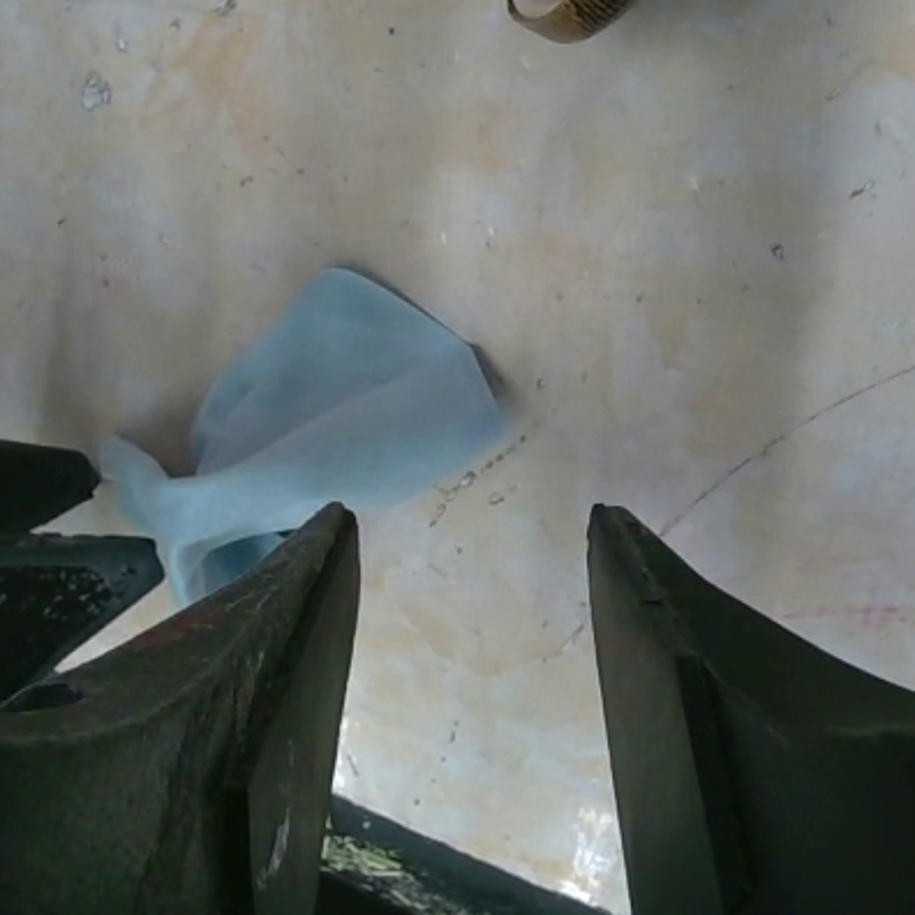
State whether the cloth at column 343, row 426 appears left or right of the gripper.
left

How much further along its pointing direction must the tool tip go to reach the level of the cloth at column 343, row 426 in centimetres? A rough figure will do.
4

